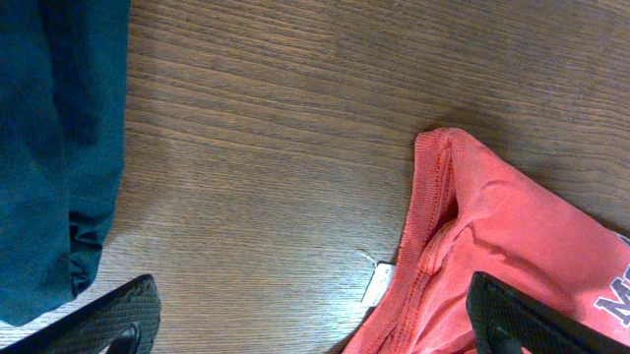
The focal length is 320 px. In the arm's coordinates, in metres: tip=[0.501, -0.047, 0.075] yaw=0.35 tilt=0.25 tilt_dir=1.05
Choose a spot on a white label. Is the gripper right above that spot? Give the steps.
White label: pixel (384, 273)
Spot straight below the gripper: (286, 196)
Gap right in the picture: about 0.060 m
Gap up in the picture: about -0.056 m
Picture right, in the arm's axes = (cos(yaw), sin(yaw)) = (cos(0.35), sin(0.35)) = (0.939, 0.343)
Picture up, in the arm's axes = (-sin(yaw), cos(yaw)) = (-0.343, 0.939)
Move = gap right * picture right + gap up * picture up = 0.060 * (0.939, 0.343) + (-0.056) * (-0.343, 0.939) = (0.076, -0.032) m
Target = tip + move = (0.501, -0.047) + (0.076, -0.032) = (0.577, -0.079) m
Distance to move = sqrt(0.076^2 + (-0.032)^2) = 0.082 m
Lined up (within 0.02 m)? 0.082 >= 0.02, so no
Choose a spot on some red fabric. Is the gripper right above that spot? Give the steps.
Red fabric: pixel (490, 225)
Spot straight below the gripper: (286, 196)
Gap right in the picture: about 0.122 m
Gap up in the picture: about -0.023 m
Picture right, in the arm's axes = (cos(yaw), sin(yaw)) = (cos(0.35), sin(0.35)) = (0.939, 0.343)
Picture up, in the arm's axes = (-sin(yaw), cos(yaw)) = (-0.343, 0.939)
Move = gap right * picture right + gap up * picture up = 0.122 * (0.939, 0.343) + (-0.023) * (-0.343, 0.939) = (0.122, 0.020) m
Target = tip + move = (0.501, -0.047) + (0.122, 0.020) = (0.623, -0.027) m
Distance to move = sqrt(0.122^2 + 0.020^2) = 0.124 m
Lined up (within 0.02 m)? 0.124 >= 0.02, so no
